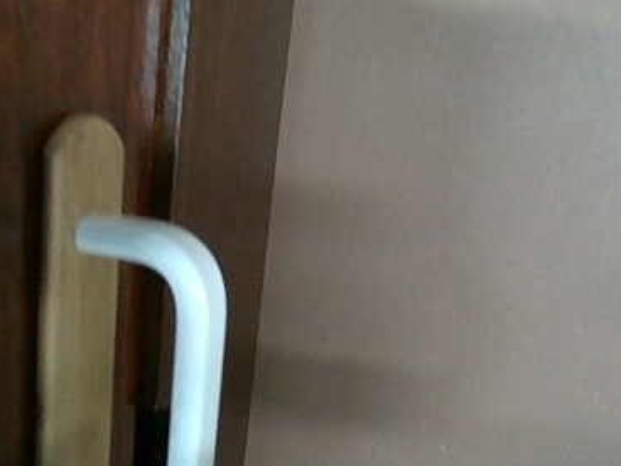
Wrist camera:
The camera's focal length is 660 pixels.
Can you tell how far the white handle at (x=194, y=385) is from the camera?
About 5.6 inches.
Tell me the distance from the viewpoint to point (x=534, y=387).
About 10.9 inches.
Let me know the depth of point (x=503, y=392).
About 11.1 inches.
